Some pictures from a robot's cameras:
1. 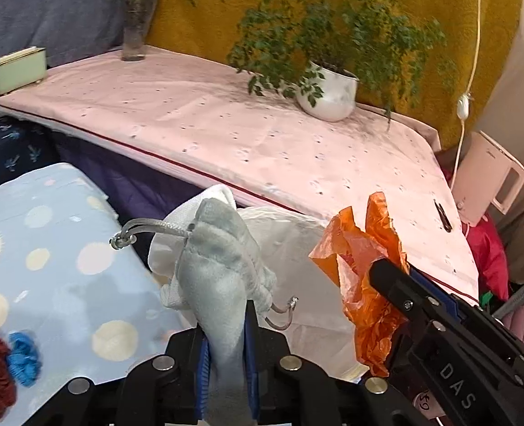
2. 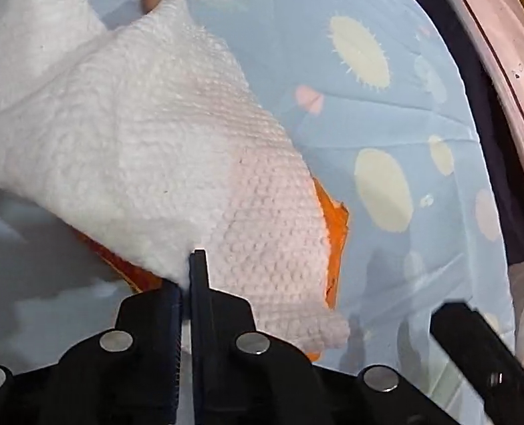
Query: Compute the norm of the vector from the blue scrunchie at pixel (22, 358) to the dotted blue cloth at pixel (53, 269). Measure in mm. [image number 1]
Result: 119 mm.
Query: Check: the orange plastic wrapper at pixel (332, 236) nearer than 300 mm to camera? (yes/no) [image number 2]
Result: Yes.
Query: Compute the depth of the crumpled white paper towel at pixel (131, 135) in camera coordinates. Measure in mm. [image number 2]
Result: 105 mm.
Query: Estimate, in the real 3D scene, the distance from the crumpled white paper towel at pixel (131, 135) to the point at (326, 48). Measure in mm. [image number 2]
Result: 182 mm.
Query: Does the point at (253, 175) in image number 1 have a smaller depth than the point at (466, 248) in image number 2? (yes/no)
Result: No.
